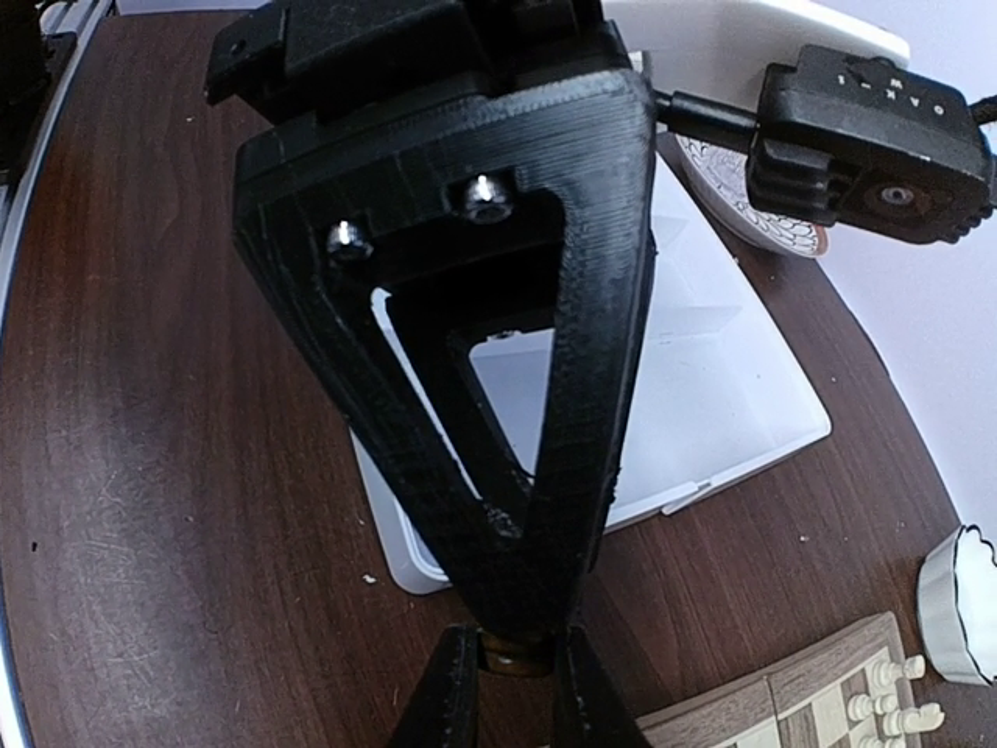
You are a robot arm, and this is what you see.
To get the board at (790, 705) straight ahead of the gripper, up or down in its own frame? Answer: down
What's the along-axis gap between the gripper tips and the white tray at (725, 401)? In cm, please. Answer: 22.7 cm
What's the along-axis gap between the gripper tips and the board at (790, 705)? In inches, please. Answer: 2.1 in
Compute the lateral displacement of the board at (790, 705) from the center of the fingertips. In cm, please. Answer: right 13.9 cm
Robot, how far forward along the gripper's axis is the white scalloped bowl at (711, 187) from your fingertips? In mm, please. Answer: 390 mm
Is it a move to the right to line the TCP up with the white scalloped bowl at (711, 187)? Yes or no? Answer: yes
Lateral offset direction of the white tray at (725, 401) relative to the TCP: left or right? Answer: right
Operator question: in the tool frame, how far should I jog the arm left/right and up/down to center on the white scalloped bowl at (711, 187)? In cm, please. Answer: right 17.7 cm and up 6.4 cm
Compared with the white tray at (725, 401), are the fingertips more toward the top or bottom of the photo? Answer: bottom
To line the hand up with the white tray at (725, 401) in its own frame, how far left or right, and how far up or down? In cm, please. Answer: right 14.0 cm and down 6.2 cm
